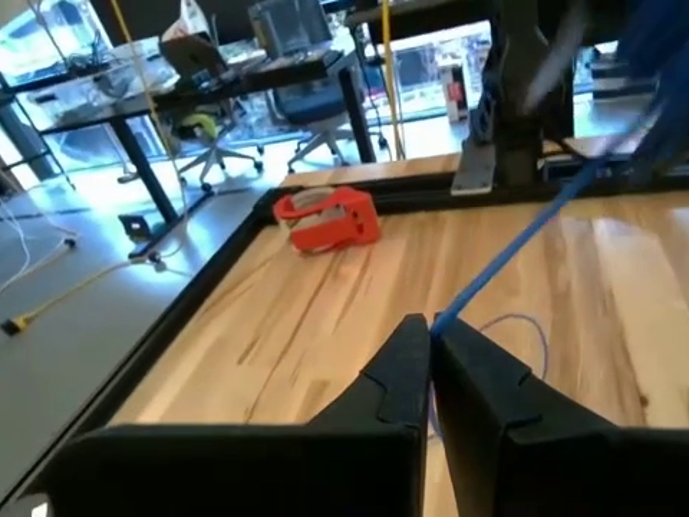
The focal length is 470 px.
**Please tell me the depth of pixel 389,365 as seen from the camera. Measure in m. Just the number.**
0.077

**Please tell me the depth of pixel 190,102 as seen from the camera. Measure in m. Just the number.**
2.059

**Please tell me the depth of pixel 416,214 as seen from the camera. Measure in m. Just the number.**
0.597

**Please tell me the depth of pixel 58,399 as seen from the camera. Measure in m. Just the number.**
1.872

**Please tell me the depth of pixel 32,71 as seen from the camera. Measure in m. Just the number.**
3.763

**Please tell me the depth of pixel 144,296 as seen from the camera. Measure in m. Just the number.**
2.388

